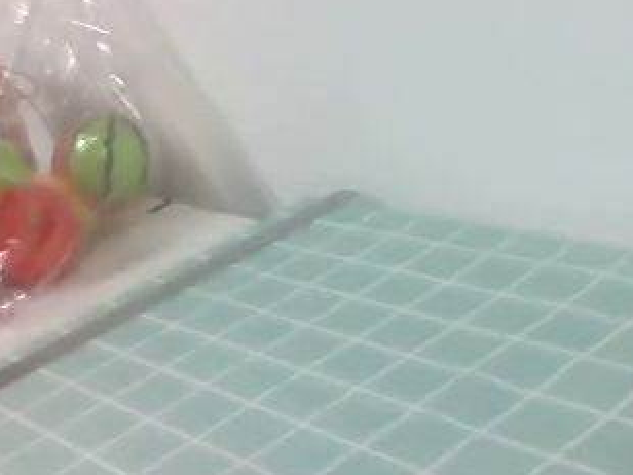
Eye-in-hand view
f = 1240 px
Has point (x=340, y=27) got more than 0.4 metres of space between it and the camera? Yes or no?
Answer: yes
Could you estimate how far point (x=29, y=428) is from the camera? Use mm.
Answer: Somewhere near 759 millimetres.
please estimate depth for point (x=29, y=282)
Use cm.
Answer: 100.9 centimetres from the camera.
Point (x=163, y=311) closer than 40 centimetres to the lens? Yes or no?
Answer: no
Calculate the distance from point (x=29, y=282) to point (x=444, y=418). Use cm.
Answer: Just about 48.0 centimetres.
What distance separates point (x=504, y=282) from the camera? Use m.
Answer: Roughly 0.770 metres from the viewpoint.
